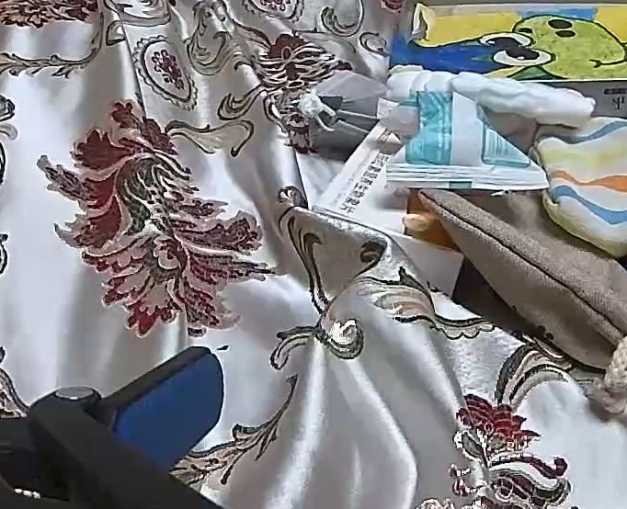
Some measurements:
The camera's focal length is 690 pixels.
point (275,223) vs point (389,500) depth delta: 17 cm
deeper of point (39,359) and point (204,206): point (204,206)
point (534,172) distance from lens: 33 cm
